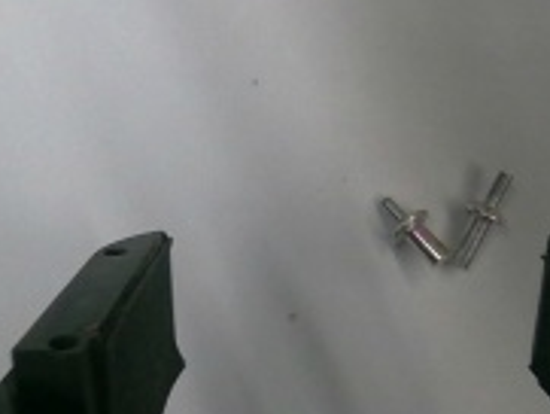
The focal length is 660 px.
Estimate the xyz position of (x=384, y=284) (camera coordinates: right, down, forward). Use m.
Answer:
(0.023, 0.016, 0.135)

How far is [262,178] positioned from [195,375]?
4.2 centimetres

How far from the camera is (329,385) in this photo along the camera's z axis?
0.444ft

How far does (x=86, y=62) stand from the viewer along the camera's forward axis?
13.1cm

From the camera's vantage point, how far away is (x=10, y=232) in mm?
131

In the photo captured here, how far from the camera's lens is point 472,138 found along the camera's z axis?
0.137 meters

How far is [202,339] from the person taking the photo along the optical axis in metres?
0.133

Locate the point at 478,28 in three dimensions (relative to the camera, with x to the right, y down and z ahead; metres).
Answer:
(0.042, -0.036, 0.136)

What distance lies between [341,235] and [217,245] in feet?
0.083

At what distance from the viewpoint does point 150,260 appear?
3.59 inches

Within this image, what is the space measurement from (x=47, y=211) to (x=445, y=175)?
3.15 inches

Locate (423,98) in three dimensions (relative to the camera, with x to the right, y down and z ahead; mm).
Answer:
(31, -22, 136)

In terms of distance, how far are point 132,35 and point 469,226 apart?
0.254 feet

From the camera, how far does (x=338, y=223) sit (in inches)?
5.29

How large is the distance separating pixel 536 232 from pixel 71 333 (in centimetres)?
10.2

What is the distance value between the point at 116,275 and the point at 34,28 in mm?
66

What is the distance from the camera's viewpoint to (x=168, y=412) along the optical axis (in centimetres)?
13.3

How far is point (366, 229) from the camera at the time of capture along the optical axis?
5.31 inches
